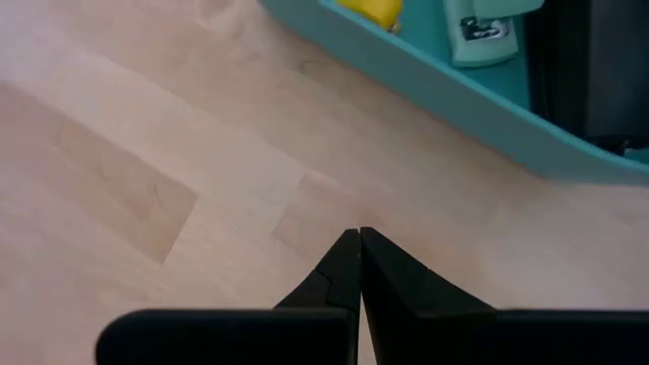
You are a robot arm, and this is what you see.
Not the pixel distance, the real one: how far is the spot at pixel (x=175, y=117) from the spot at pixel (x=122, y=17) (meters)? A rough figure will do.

0.09 m.

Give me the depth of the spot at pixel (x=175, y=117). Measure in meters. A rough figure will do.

0.21 m.

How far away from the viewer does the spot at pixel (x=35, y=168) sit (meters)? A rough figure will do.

0.22 m.

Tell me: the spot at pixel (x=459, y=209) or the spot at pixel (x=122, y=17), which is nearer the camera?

The spot at pixel (x=459, y=209).

